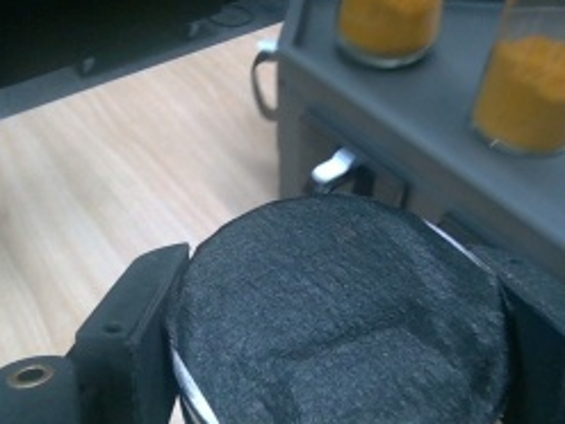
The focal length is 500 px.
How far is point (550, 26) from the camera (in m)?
0.235
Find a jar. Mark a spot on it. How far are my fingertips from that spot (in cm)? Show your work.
Where the fingertips would meet: pixel (321, 275), depth ≈ 11.2 cm
Jar: pixel (390, 1), depth ≈ 28.4 cm
Ahead = object depth - fingertip depth = 28.4 - 11.2 = 17.2 cm
Right of the fingertips ≈ 5.4 cm
Down from the fingertips ≈ -14.8 cm
Straight-line distance = √(ahead² + right² + down²) = √(17.2² + 5.4² + (-14.8)²) = 23.3 cm
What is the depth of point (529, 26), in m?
0.240
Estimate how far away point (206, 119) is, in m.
0.549
